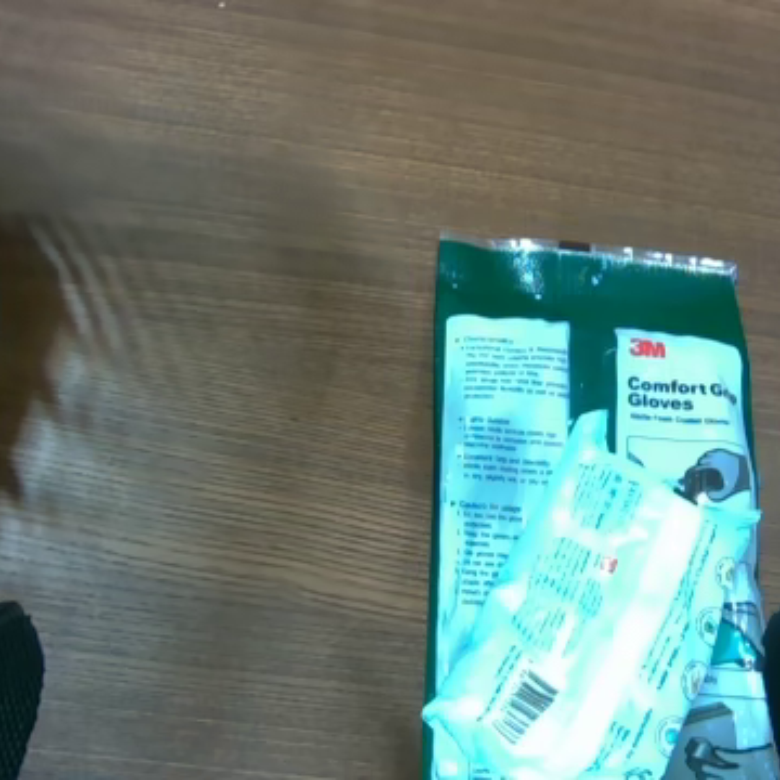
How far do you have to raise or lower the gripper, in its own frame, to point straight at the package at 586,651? The up/down offset of the package at 586,651 from the tool axis, in the gripper's own frame, is 4.0 inches down.
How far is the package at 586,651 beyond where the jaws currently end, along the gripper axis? It's 3.8 inches.
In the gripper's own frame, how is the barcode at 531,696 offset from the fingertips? Move the gripper 1.6 inches to the right, 4.5 inches down and 3.5 inches forward.
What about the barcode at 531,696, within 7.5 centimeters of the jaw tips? No
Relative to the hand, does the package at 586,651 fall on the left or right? Right!
